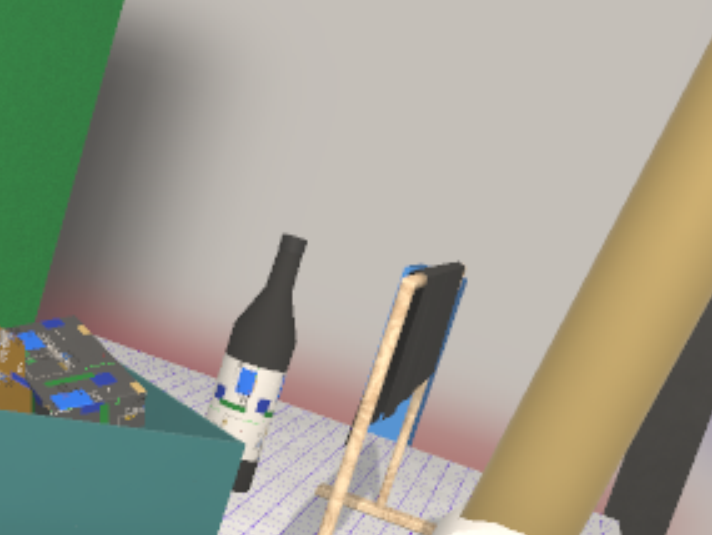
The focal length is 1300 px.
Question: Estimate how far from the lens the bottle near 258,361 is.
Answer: Roughly 1.47 m

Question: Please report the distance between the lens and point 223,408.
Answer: Roughly 1.48 m

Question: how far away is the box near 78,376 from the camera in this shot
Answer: Roughly 1.21 m

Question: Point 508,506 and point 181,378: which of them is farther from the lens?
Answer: Point 181,378

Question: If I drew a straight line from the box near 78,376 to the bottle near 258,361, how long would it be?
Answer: Roughly 0.31 m

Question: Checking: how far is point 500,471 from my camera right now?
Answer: Roughly 0.84 m

